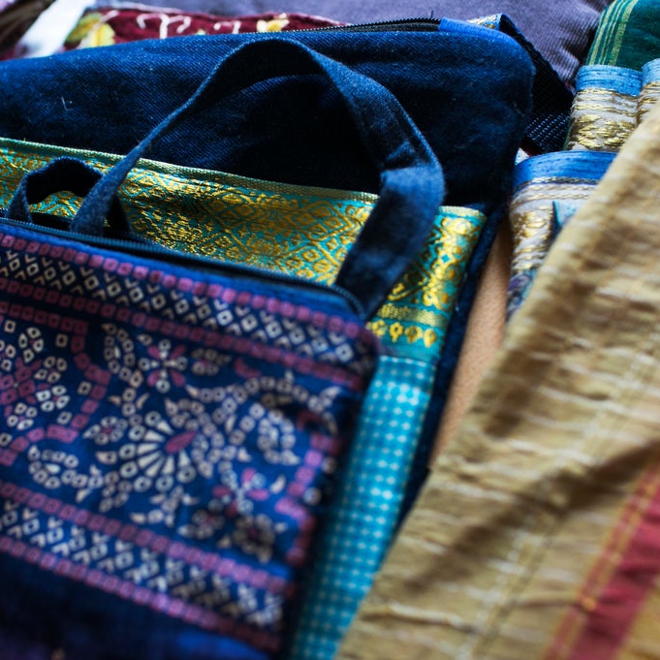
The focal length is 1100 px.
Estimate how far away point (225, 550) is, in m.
0.440
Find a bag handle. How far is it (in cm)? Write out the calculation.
Position in the image: (375, 132)
Endpoints: (173, 113), (442, 203)
Size in pixels = sqrt((442 - 173)**2 + (203 - 113)**2) = 284 px
Actual size ~ 13.2 cm
Depth = focal length * actual size / size in pixels = 1100 * 13.2 / 284 = 51.1 cm
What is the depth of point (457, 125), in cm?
53.6
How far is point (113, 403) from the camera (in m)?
0.474
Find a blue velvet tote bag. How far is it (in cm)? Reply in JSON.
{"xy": [267, 114], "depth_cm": 56.3}
